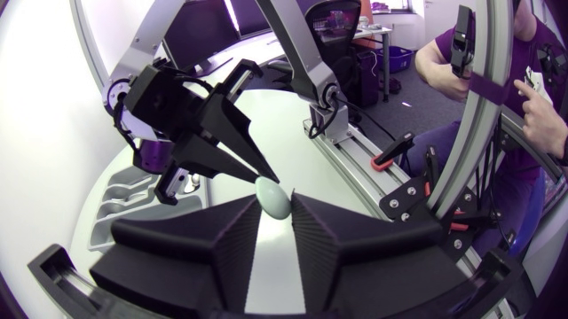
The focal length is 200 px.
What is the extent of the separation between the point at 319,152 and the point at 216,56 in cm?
161.2

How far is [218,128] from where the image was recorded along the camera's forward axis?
0.151 metres

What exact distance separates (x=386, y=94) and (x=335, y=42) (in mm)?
994

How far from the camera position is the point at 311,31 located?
31.78 inches

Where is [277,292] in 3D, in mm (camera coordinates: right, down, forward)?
(2, 215, 234)

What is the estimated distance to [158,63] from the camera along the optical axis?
111.2 centimetres

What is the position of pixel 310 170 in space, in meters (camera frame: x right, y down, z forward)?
(0.071, 0.054, 0.407)

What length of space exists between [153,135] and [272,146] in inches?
13.00

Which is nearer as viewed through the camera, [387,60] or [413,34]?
[387,60]

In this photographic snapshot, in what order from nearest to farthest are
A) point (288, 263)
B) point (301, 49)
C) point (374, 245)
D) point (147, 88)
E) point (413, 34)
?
point (374, 245) < point (147, 88) < point (288, 263) < point (301, 49) < point (413, 34)

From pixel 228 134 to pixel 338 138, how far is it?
29.6 cm

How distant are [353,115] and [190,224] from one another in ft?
5.580

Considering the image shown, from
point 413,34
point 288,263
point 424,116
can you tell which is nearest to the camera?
point 288,263

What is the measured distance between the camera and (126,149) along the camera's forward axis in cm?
72.4

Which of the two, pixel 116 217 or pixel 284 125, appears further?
pixel 284 125

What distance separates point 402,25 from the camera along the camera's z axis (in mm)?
2307

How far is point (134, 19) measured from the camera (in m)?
1.261

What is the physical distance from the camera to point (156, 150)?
0.680 feet

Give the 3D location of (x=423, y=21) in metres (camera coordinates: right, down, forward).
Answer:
(2.418, -2.010, 2.142)

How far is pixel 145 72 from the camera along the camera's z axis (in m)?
0.134

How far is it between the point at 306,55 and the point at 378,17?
2880 mm

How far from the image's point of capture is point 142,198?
0.417 metres

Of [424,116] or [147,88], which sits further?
[424,116]
